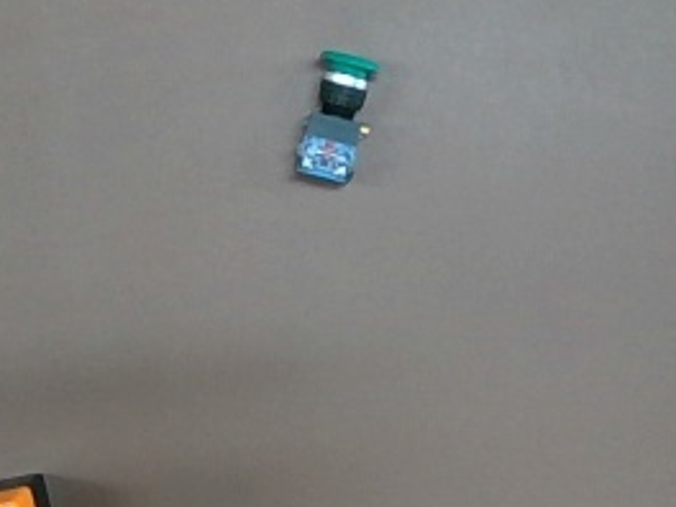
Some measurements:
Prompt: Measure the straight-line distance from pixel (136, 131) to pixel (439, 441). [centimetres] Just the number.
Response: 28.5

Prompt: i need the depth for pixel (275, 88)
[centimetres] Just the number.
Response: 64.4

Prompt: Please compute the straight-line distance between pixel (280, 503) and pixel (93, 436). [centimetres] Just the number.
Response: 13.3

Prompt: Is pixel (326, 267) at less than 110 centimetres from the camera? (yes/no)
Response: Yes.

